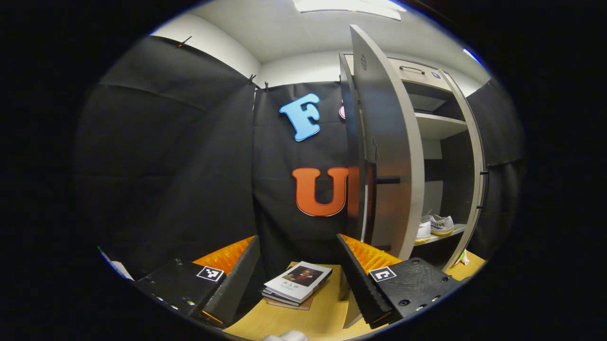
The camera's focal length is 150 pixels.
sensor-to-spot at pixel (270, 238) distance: 0.851 m
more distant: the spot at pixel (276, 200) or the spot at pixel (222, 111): The spot at pixel (276, 200)
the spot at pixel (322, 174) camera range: 0.855 m
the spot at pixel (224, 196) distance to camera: 0.662 m
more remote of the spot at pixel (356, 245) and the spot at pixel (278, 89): The spot at pixel (278, 89)
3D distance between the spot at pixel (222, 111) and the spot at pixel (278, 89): 0.482 m
